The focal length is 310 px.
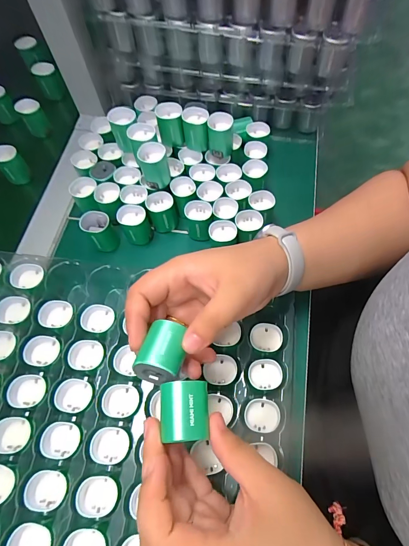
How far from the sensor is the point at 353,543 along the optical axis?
0.602ft

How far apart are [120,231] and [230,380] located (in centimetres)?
21.8

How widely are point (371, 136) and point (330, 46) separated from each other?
4.605 ft

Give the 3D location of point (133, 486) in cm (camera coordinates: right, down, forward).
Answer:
(-5.4, 16.5, 22.4)

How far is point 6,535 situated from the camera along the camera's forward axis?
21.7 centimetres

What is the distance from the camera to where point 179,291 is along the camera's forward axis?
0.236 m

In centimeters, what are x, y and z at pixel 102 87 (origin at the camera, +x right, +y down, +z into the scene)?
(-12.9, -23.5, 48.3)

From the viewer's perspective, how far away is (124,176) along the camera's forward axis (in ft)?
1.352

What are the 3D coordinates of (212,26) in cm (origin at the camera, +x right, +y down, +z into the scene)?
(1.5, -26.4, 39.7)

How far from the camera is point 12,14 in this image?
1.008 m

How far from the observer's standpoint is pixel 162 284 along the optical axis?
0.231 m

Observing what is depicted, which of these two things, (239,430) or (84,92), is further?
(84,92)

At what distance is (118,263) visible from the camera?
38.6 centimetres

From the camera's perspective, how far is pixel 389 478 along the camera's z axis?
171mm

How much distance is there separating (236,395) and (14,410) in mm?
185

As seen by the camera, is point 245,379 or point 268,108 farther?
point 268,108

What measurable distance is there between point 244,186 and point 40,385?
29.6 cm

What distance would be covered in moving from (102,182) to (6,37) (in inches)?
37.62

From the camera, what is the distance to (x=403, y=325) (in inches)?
7.46

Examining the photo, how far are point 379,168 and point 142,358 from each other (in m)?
1.657

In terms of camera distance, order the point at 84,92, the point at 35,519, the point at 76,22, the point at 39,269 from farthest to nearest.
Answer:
the point at 84,92 > the point at 76,22 > the point at 39,269 > the point at 35,519

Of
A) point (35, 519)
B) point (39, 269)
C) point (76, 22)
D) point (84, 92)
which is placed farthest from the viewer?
point (84, 92)
